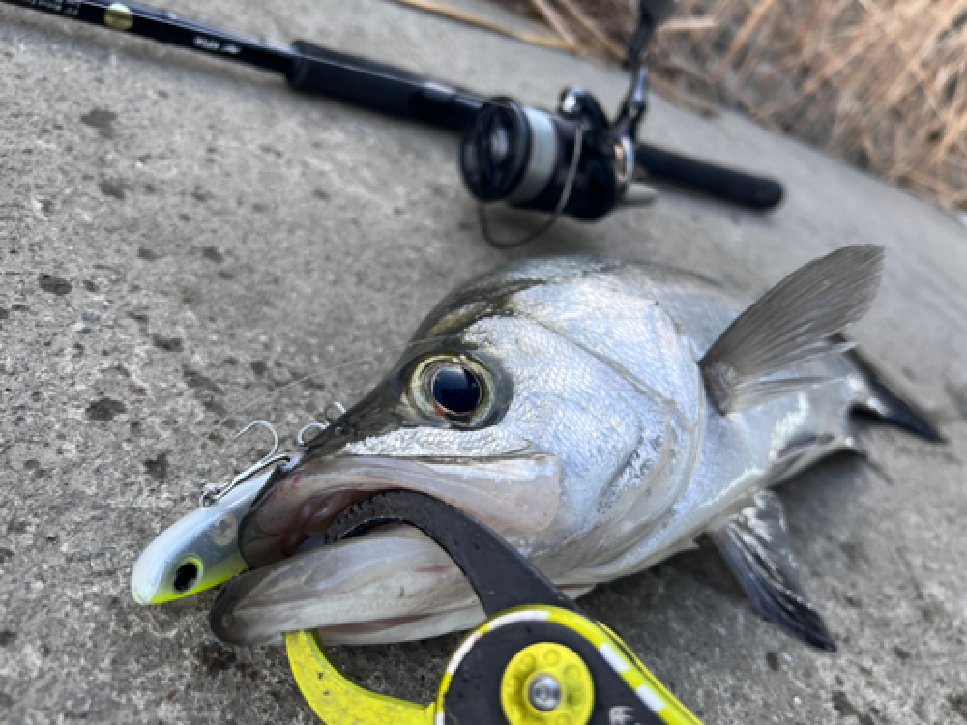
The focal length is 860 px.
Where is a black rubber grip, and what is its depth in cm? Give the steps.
Pixel: (380, 87)
Endpoints: (293, 64), (474, 113)
Apparent size = sqrt((474 - 293)**2 + (113 - 64)**2) = 188 px
True size ~ 11.0 cm
Distance = focal length * true size / apparent size = 860 * 11.0 / 188 = 50.3 cm
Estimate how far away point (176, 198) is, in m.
0.388
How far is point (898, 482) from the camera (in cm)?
44.5
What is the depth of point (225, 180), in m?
0.412
